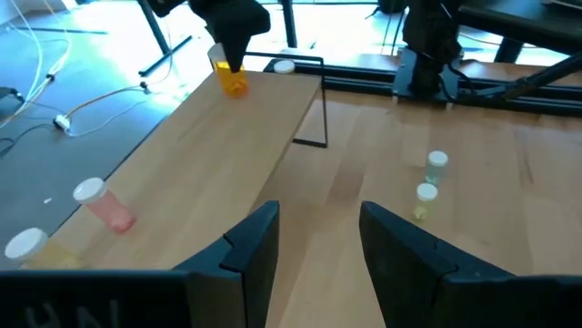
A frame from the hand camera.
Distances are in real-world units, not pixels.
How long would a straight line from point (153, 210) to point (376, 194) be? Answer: 33.1 centimetres
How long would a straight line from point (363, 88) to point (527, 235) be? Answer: 42.1 centimetres
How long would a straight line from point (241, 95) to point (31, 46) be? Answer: 476.3 centimetres
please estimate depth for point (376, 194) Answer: 48.3 centimetres
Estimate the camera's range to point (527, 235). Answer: 39.8 centimetres
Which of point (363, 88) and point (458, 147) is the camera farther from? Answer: Point (363, 88)
